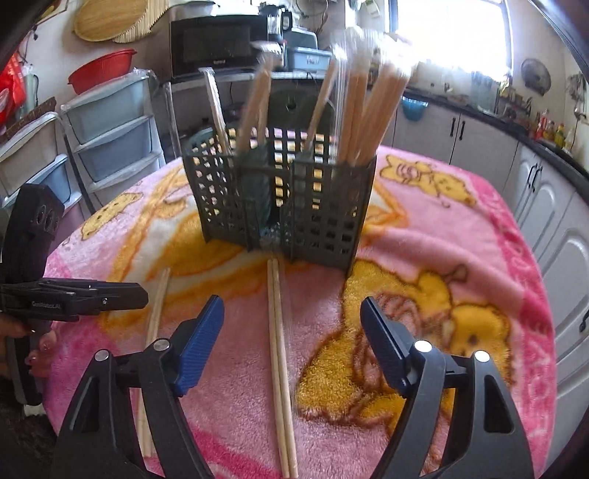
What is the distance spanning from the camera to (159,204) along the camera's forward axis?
334 mm

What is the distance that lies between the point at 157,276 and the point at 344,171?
0.706ft

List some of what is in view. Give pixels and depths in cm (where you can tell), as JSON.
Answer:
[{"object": "basket", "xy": [279, 206]}, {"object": "blanket", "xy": [459, 235], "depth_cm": 25.4}]

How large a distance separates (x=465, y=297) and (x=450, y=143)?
132.3 cm

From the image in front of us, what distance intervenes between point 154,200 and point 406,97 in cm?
143.7

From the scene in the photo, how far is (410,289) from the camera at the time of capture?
19.6 cm

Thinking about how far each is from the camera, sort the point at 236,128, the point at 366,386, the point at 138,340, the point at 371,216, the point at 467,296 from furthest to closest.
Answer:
the point at 371,216, the point at 236,128, the point at 467,296, the point at 138,340, the point at 366,386

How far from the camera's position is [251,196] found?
0.671ft

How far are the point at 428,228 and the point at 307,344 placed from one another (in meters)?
0.223

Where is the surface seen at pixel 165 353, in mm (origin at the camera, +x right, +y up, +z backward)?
(-45, -40, -65)

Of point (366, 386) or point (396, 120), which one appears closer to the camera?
point (366, 386)

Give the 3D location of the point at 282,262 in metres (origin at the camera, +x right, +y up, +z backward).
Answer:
(-0.010, -0.020, -0.227)

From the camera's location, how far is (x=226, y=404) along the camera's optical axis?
0.124 m

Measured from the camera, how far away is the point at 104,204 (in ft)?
2.079

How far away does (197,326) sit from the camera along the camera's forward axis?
8.5 cm

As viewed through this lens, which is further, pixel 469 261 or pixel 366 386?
pixel 469 261

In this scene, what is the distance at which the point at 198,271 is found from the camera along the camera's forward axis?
0.221m

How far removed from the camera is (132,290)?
0.531ft
